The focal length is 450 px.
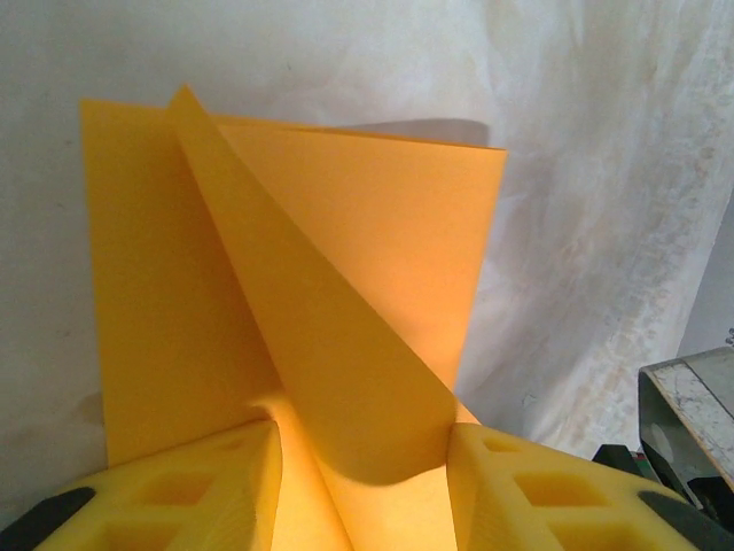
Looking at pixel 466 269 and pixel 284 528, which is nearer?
pixel 284 528

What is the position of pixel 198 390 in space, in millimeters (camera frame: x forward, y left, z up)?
(77, 28, -19)

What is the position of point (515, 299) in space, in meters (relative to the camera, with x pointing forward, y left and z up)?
(0.160, -0.055, -0.007)

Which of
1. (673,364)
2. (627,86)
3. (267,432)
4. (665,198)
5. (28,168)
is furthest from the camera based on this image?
(665,198)

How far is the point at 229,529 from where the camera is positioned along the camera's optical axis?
63 millimetres

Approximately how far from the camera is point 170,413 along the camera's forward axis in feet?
0.25

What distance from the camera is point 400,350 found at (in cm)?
8.2

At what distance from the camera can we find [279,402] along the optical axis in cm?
9.0

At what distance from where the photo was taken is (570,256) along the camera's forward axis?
18.7 centimetres

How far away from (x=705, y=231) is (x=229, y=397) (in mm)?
500

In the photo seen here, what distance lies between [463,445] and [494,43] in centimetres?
9.4

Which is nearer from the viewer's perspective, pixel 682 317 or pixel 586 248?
pixel 586 248

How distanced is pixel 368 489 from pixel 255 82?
7.9 centimetres

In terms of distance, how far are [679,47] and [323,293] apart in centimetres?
23.8

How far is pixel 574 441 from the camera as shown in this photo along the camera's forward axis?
286 millimetres

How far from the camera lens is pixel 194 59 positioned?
62 millimetres

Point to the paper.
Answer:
(344, 264)

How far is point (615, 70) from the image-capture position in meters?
0.17
